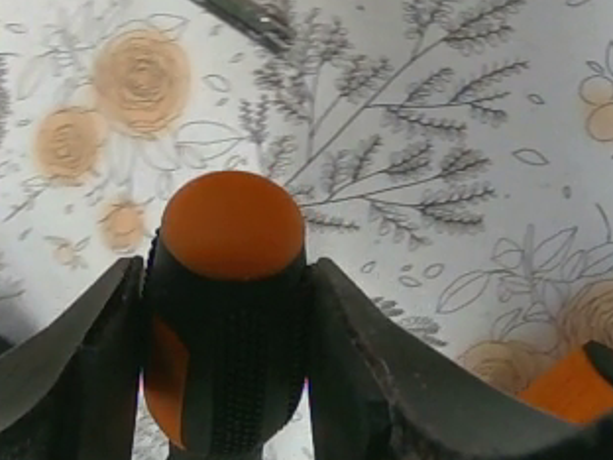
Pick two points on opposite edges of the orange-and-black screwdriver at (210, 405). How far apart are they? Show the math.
Real size ~ 2.7 cm
Opposite edges: (147, 404), (294, 407)
Apparent size = sqrt((294 - 147)**2 + (407 - 404)**2) = 147 px
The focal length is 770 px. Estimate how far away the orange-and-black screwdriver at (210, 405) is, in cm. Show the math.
Depth = focal length * real size / apparent size = 770 * 2.7 / 147 = 14.1 cm
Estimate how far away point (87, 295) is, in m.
0.122
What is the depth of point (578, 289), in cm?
23.3
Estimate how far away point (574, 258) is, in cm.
23.3
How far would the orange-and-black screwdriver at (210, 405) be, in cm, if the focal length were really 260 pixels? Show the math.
Depth = focal length * real size / apparent size = 260 * 2.7 / 147 = 4.8 cm
